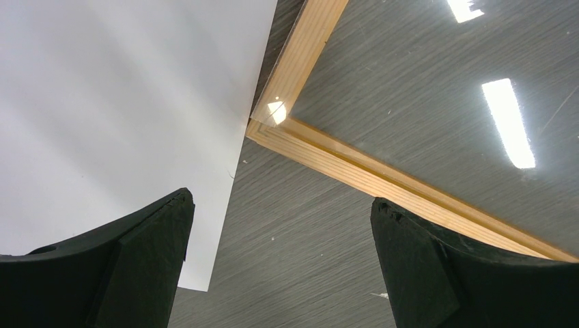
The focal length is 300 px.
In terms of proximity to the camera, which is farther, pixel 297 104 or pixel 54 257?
pixel 297 104

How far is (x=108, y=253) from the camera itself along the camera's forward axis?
0.255ft

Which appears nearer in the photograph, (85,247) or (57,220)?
(85,247)

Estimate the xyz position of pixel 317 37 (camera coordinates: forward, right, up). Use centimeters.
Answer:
(15.8, 1.5, 6.8)

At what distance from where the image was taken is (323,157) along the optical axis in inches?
7.62

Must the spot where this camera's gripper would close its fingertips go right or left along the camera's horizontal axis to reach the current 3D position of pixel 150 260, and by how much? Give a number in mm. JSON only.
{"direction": "left", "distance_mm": 45}

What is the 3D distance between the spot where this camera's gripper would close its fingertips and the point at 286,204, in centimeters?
8.1

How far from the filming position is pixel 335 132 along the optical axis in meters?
0.204

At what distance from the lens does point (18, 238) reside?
23.5 centimetres

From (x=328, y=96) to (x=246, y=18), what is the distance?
68mm

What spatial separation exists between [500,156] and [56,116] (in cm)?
31.2

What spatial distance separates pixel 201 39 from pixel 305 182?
4.64 inches

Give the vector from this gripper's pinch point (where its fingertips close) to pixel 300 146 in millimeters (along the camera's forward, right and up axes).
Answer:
(40, 11, 30)

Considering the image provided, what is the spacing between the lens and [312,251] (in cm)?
25.2

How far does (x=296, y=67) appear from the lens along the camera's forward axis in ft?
0.541

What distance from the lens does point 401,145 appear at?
210 millimetres

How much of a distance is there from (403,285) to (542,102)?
181 mm

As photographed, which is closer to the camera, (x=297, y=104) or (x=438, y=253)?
(x=438, y=253)

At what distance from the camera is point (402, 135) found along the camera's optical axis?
0.678 feet

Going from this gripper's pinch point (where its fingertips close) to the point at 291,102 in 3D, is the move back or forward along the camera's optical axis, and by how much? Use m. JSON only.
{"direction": "forward", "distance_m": 0.037}

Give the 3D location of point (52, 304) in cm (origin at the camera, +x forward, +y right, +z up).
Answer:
(6.0, -4.9, -2.9)

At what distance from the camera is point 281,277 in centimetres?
26.4

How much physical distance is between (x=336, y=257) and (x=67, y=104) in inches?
9.05

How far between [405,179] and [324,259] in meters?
0.097

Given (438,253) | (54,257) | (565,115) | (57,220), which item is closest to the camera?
(54,257)

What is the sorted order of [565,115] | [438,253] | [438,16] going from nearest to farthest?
1. [438,253]
2. [438,16]
3. [565,115]

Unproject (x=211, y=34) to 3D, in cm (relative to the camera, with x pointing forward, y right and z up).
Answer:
(17.4, -4.6, 7.7)
